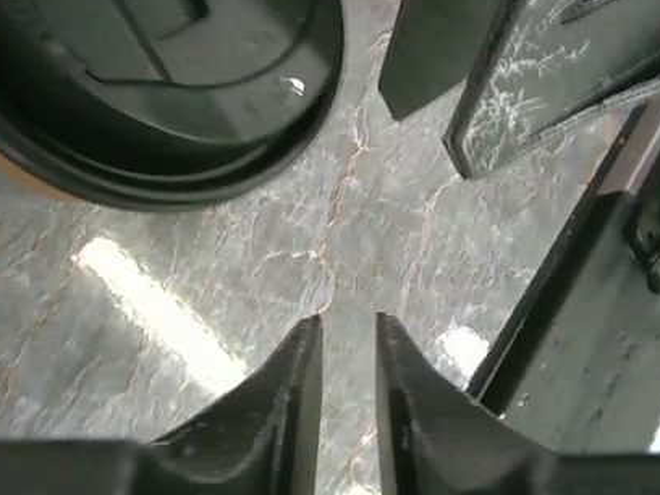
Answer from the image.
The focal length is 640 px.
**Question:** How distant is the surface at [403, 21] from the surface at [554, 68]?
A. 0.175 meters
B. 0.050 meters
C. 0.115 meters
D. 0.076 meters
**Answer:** B

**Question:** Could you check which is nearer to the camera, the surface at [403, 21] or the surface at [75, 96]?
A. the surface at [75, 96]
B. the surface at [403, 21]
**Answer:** A

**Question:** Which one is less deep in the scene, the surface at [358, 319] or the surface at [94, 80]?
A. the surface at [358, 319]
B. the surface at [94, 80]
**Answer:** B

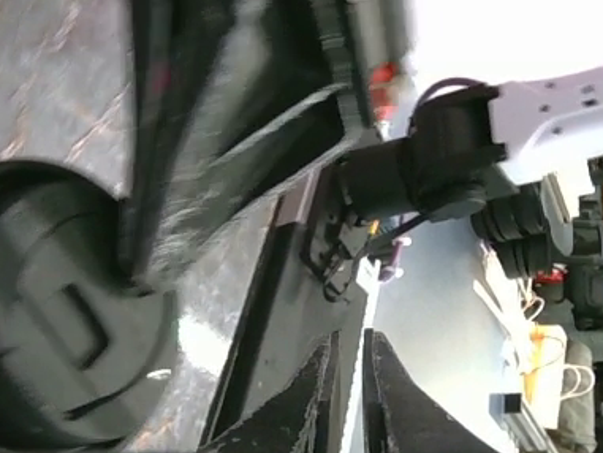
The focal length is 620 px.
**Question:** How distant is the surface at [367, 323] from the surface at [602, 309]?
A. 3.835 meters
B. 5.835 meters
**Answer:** A

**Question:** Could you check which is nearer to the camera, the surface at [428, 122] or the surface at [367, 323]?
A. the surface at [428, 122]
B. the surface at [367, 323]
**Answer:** A

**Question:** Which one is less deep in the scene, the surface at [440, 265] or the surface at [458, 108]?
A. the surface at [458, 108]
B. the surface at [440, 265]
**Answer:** A

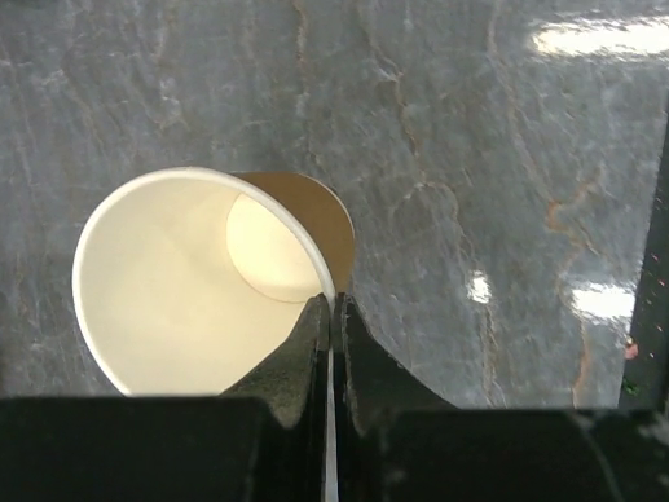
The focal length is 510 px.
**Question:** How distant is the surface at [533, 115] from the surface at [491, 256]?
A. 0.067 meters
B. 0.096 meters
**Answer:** A

